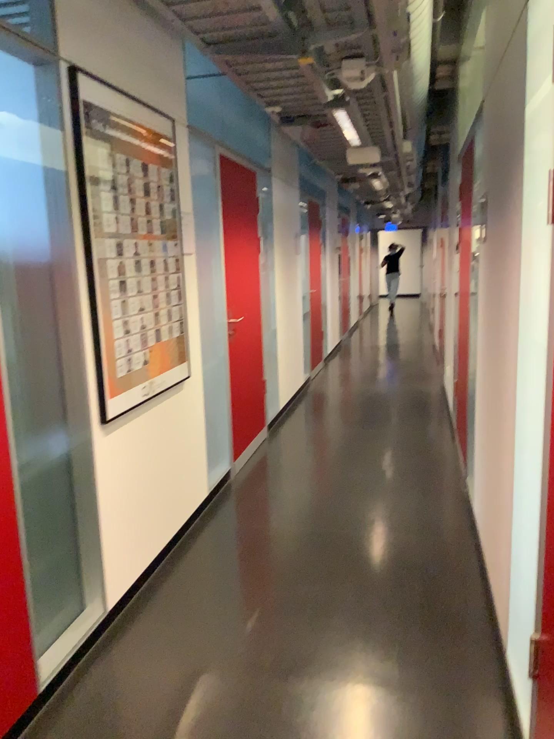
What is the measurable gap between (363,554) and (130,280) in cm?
171

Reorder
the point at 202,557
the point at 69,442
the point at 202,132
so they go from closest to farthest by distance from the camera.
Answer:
the point at 69,442, the point at 202,557, the point at 202,132

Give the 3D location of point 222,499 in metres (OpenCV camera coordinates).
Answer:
(-0.33, 0.84, 3.73)

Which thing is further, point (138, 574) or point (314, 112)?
point (314, 112)

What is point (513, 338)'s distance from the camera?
207cm

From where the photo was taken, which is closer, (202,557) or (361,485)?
(202,557)

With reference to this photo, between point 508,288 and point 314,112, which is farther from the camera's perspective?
point 314,112

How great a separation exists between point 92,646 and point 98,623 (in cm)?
9

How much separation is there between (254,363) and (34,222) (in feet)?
9.07

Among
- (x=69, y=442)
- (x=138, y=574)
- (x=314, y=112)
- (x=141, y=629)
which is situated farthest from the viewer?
(x=314, y=112)

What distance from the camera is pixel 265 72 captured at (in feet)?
9.45

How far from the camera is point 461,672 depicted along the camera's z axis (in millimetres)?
2129

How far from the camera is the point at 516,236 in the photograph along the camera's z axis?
2016 millimetres

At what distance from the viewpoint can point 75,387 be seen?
2.25m

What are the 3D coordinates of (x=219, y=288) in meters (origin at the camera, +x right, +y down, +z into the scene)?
(-0.35, -0.46, 3.84)

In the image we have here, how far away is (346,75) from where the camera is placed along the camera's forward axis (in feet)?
9.95

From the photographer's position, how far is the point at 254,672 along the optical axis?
2160 millimetres

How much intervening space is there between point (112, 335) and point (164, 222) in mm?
722

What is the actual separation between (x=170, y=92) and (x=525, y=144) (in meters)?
1.80

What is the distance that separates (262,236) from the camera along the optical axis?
4.84 meters

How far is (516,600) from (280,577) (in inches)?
45.6

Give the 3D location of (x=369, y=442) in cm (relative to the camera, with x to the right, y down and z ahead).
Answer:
(73, 63, 478)

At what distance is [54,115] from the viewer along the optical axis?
2.12m
